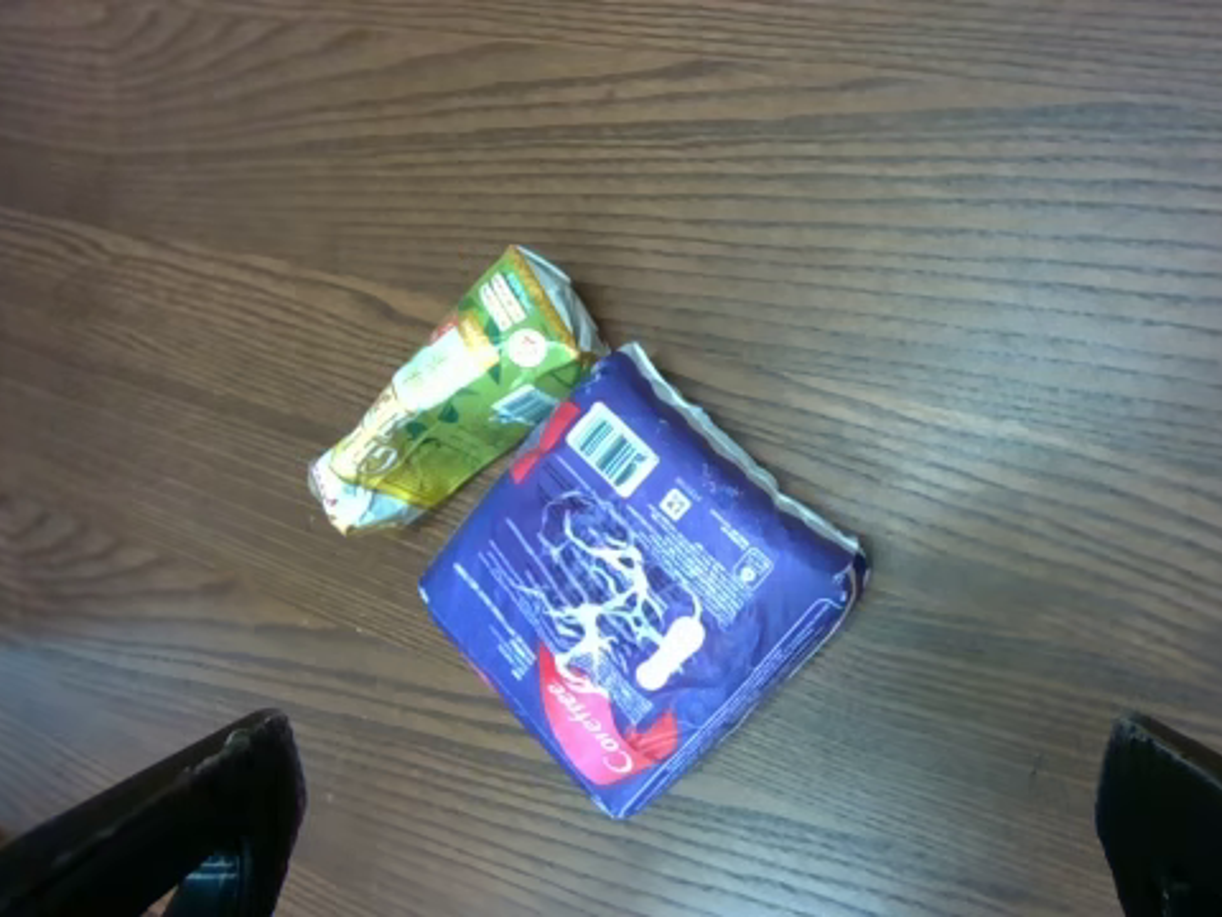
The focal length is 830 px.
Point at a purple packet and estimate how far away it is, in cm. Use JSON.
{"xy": [637, 587], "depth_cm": 28.2}
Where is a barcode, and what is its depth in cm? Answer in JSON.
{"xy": [604, 441], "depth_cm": 29.0}
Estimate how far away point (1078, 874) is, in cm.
29.2
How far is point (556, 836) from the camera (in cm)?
35.8
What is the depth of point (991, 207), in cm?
30.7
